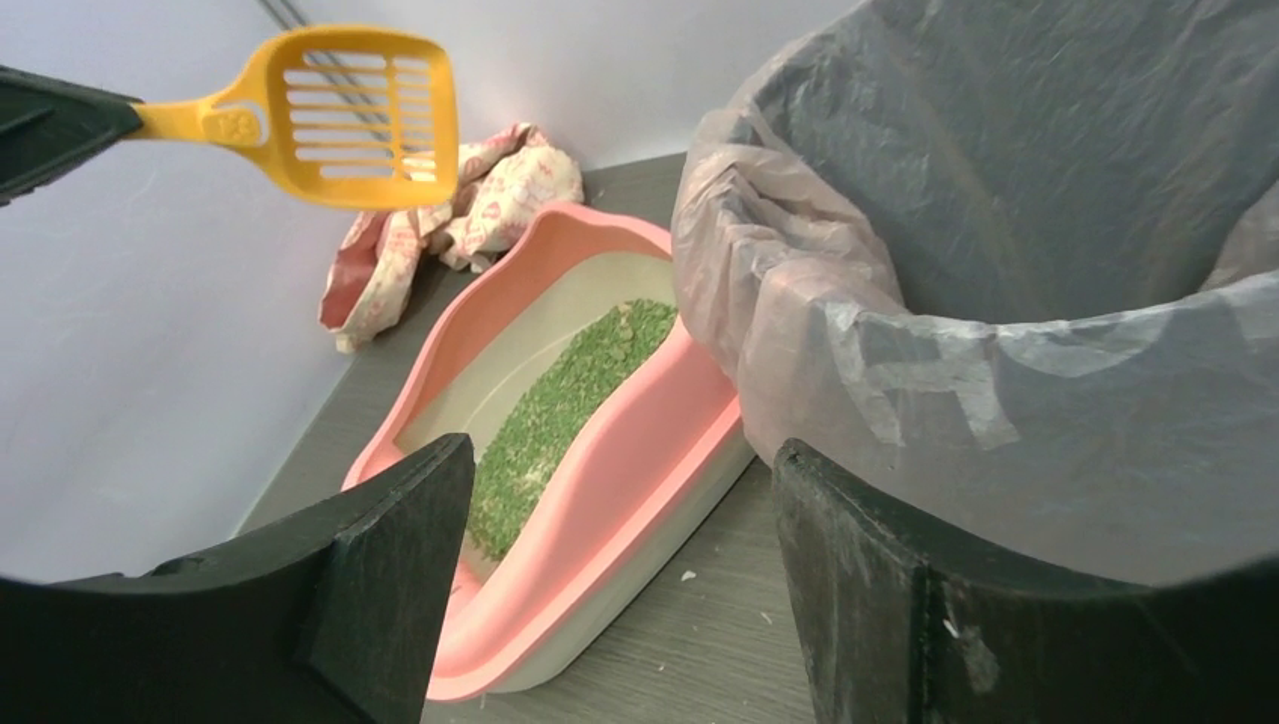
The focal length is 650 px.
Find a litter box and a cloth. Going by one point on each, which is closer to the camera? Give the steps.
Litter box: pixel (659, 456), depth ≈ 40.5 cm
Cloth: pixel (518, 174), depth ≈ 80.3 cm
Depths: 40.5 < 80.3
Answer: litter box
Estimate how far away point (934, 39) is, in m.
0.29
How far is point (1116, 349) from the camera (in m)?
0.15
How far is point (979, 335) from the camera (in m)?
0.17
